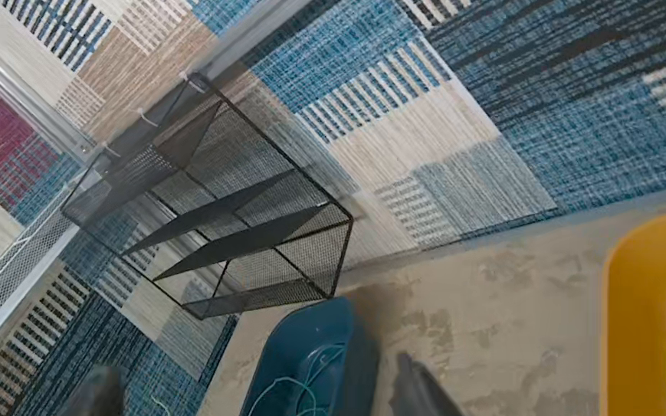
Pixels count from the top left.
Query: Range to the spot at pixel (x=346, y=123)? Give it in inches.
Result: 26.8
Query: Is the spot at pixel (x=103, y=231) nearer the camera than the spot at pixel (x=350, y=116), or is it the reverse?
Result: spot at pixel (x=350, y=116)
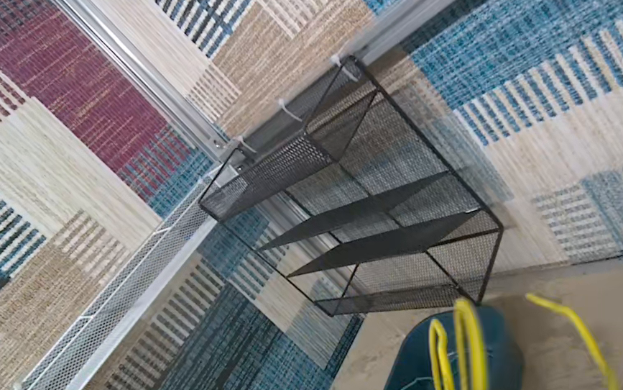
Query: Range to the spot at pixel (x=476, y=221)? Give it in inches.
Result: 26.0
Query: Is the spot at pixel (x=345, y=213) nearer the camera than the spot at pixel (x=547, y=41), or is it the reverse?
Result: spot at pixel (x=547, y=41)
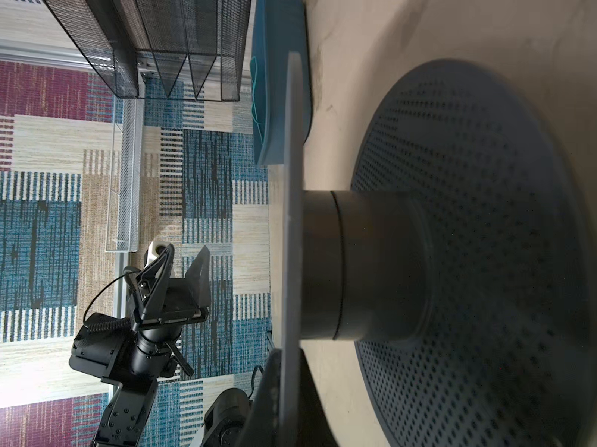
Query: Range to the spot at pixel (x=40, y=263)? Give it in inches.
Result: 24.0
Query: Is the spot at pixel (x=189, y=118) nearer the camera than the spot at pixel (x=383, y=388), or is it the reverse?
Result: spot at pixel (x=383, y=388)
